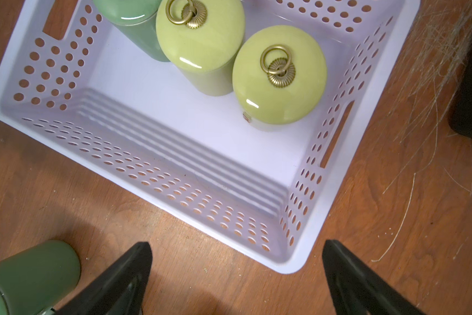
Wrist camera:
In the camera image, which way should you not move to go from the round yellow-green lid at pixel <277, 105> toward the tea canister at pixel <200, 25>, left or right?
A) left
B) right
B) right
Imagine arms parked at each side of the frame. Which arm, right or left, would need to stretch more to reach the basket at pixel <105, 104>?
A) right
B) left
A) right
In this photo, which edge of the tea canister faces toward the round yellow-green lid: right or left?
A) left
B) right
B) right
